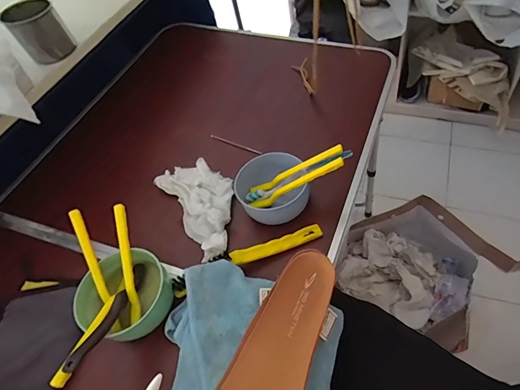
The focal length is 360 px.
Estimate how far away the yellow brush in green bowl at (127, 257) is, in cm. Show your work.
Opposite edges: (118, 203), (136, 322)
True span ~ 16.1 cm
Apparent span = sqrt((136 - 118)**2 + (322 - 203)**2) = 120 px
Distance from the camera = focal length * true span / apparent span = 360 * 16.1 / 120 = 48.3 cm
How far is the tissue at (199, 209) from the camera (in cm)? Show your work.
Opposite edges: (174, 167), (226, 250)
True span ~ 15.7 cm
Apparent span = sqrt((226 - 174)**2 + (250 - 167)**2) = 98 px
Distance from the camera = focal length * true span / apparent span = 360 * 15.7 / 98 = 57.7 cm
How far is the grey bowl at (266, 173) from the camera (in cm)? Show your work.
Opposite edges: (232, 188), (309, 188)
True span ~ 12.1 cm
Apparent span = 309 - 232 = 77 px
Distance from the camera = focal length * true span / apparent span = 360 * 12.1 / 77 = 56.6 cm
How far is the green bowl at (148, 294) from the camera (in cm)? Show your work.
Opposite edges: (73, 298), (173, 298)
True span ~ 13.2 cm
Apparent span = 173 - 73 = 100 px
Distance from the camera = focal length * true span / apparent span = 360 * 13.2 / 100 = 47.5 cm
